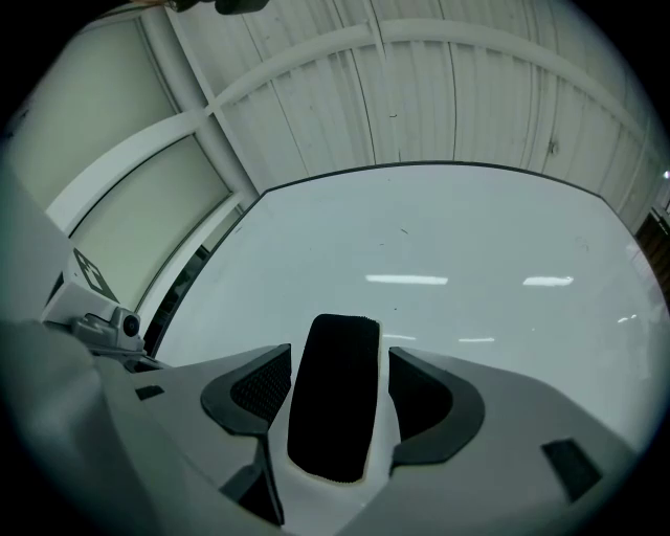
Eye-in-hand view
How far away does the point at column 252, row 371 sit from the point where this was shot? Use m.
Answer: 0.060 meters
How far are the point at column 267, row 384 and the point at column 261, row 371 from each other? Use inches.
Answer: 0.5 inches
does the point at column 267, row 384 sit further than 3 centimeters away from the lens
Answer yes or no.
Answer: yes
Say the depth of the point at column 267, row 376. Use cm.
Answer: 7.0 centimeters
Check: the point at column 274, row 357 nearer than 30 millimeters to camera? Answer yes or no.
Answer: no
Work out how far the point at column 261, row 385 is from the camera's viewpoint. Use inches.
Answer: 2.5 inches
